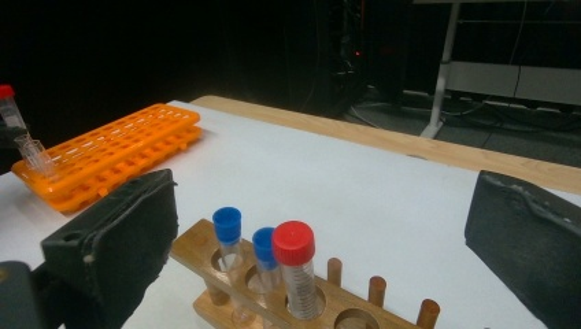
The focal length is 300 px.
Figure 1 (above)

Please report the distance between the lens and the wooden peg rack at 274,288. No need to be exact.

17 centimeters

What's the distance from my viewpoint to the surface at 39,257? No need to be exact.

33 centimeters

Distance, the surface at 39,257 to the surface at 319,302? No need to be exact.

33 centimeters

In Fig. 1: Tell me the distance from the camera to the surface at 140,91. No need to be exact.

123 centimeters

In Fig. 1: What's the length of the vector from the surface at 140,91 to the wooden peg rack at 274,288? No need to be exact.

128 centimeters

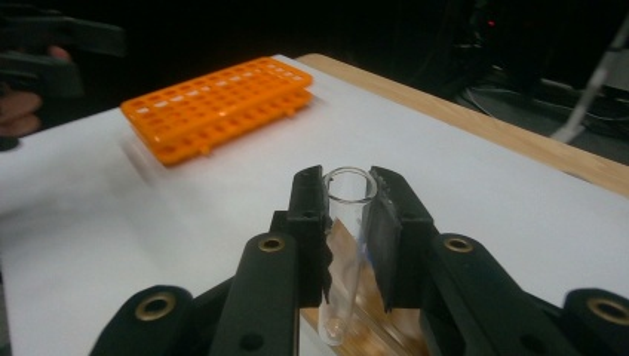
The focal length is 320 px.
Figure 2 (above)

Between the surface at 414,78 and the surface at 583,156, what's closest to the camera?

the surface at 583,156

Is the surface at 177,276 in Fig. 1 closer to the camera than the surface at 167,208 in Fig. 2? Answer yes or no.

yes

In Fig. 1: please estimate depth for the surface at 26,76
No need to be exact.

89 centimeters

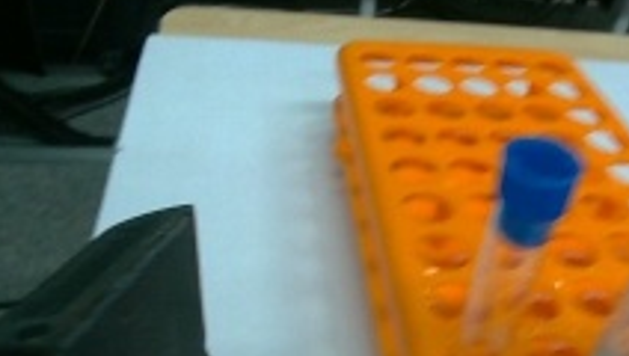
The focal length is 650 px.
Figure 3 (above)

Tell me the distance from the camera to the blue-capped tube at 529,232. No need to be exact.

13 centimeters

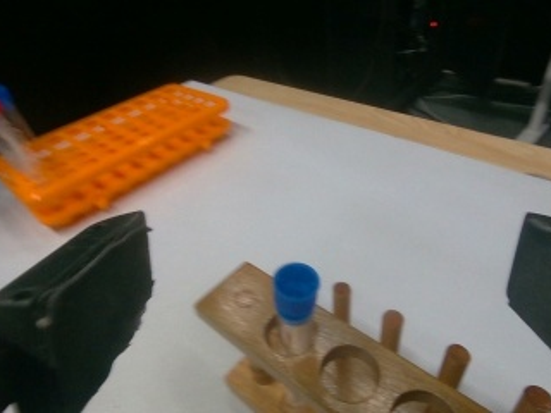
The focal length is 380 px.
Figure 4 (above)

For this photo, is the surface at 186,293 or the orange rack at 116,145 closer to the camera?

the surface at 186,293

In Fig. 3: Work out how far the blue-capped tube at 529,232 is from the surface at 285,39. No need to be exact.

37 centimeters

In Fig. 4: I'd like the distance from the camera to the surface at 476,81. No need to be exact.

162 centimeters

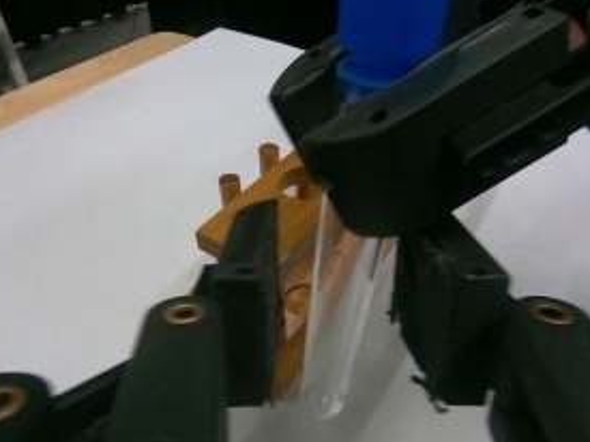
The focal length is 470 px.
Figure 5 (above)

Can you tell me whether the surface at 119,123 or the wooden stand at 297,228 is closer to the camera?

the wooden stand at 297,228

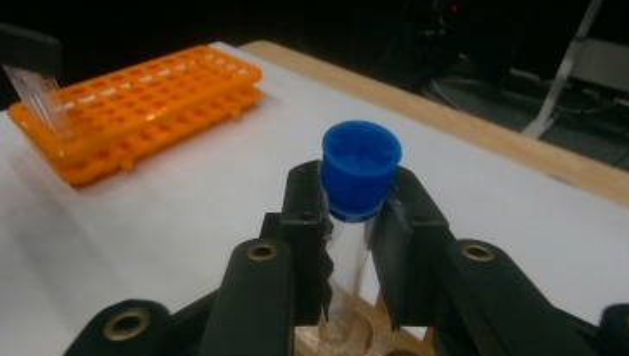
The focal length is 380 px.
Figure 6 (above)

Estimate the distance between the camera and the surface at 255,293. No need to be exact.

6 centimeters

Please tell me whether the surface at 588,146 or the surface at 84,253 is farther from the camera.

the surface at 588,146

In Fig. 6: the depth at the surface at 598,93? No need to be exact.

181 centimeters

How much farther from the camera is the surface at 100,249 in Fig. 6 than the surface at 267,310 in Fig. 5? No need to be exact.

22 centimeters

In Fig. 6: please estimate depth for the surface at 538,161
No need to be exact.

43 centimeters

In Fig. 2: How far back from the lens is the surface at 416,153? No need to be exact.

40 centimeters

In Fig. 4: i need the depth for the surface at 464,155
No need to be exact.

42 centimeters

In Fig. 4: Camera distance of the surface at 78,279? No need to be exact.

7 centimeters

